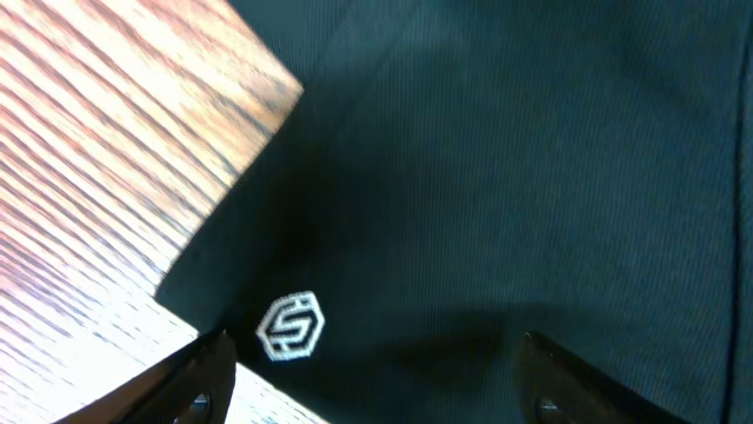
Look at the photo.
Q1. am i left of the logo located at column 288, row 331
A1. No

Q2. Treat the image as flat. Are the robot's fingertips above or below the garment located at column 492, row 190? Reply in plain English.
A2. In the image, the robot's fingertips are below the garment located at column 492, row 190.

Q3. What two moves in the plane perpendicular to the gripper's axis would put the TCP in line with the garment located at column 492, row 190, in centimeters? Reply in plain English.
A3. In gripper coordinates, pointing the fingers straight at the garment located at column 492, row 190 calls for a shift of 3.3 cm right and 3.2 cm up.

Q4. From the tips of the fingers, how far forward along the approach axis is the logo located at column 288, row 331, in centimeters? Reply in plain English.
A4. The gripper's remaining advance to be level with the logo located at column 288, row 331 is 1.2 cm.

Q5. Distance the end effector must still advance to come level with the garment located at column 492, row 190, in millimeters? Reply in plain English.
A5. The remaining forward travel before the fingers are even with the garment located at column 492, row 190 is 28 mm.

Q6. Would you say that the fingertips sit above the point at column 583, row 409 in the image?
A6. Yes.

